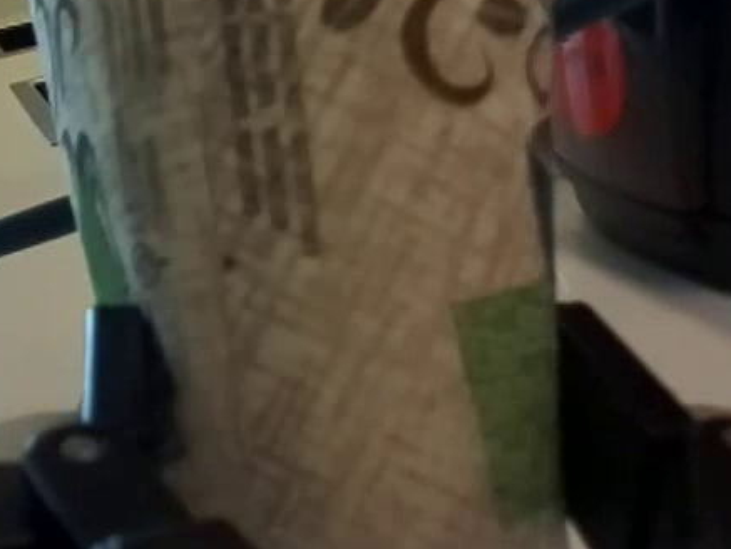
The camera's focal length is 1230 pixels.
Determine whether the surface at x=84, y=499 is positioned farther from the camera than the paper cup at x=293, y=62.
no
Quick one: depth of the surface at x=96, y=91? Answer in cm. Roughly is fine.
around 15cm
is the surface at x=511, y=452 closer than 20cm to the camera
yes
Compare the surface at x=301, y=434 with the surface at x=688, y=328: which one is closer to the camera?
the surface at x=301, y=434
